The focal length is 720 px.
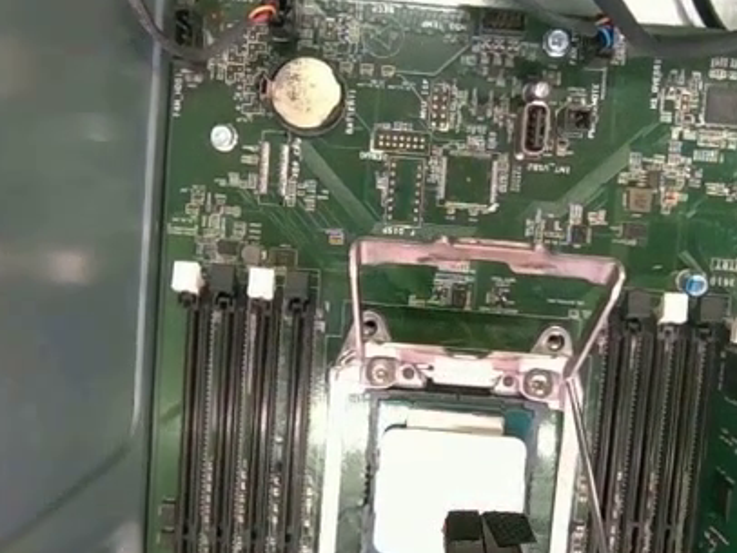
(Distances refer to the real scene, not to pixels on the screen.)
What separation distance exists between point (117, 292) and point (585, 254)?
13.3 cm

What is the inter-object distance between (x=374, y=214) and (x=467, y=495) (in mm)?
88

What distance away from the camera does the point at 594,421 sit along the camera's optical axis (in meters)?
0.21

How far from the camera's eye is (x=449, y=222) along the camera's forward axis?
8.43 inches

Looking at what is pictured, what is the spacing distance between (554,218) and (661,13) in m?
0.07

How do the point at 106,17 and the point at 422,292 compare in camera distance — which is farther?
the point at 422,292

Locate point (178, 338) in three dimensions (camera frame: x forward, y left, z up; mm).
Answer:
(222, 56, -18)

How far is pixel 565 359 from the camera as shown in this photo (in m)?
0.21

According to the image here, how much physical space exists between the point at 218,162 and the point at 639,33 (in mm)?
124

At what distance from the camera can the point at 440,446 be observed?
212 millimetres

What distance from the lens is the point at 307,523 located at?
0.22 meters

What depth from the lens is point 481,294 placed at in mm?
215

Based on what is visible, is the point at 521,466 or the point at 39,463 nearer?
the point at 39,463

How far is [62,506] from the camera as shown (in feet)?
0.58

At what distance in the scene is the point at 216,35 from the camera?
0.21 m

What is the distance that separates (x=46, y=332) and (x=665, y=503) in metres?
0.18

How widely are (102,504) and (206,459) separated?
33mm

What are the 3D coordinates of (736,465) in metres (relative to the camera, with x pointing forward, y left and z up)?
(0.191, -0.102, -0.053)

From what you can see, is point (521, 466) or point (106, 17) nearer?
point (106, 17)

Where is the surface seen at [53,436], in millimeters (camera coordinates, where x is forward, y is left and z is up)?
(171, 71, -36)

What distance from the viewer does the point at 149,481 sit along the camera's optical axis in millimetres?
228
